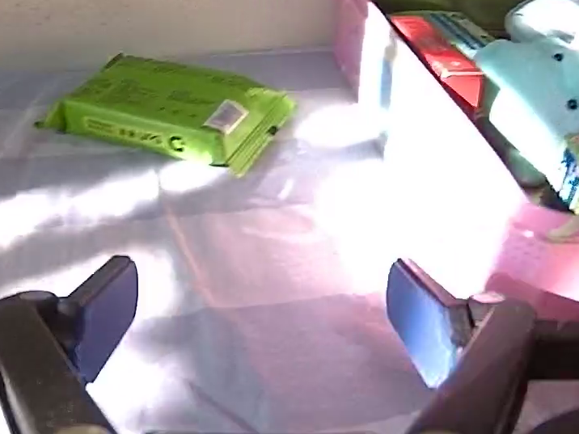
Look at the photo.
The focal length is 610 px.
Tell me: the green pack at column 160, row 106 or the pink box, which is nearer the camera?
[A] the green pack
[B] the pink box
[B] the pink box
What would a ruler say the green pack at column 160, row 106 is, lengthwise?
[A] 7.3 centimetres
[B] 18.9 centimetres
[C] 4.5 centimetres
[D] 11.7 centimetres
[D] 11.7 centimetres
